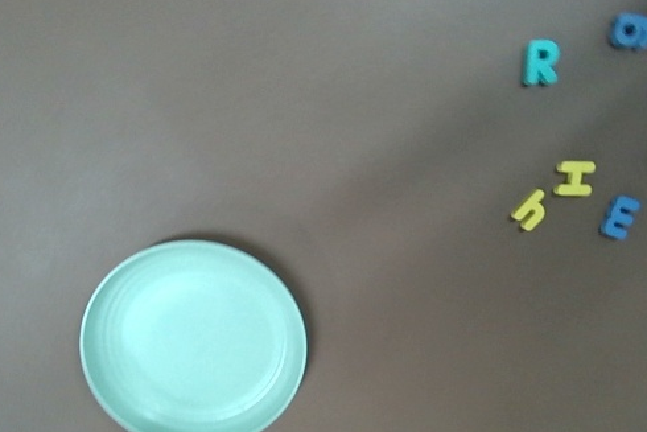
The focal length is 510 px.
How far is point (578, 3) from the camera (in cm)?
42.8
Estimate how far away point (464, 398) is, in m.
0.52
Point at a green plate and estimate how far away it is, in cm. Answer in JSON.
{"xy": [194, 337], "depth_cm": 47.6}
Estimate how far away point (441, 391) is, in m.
0.51
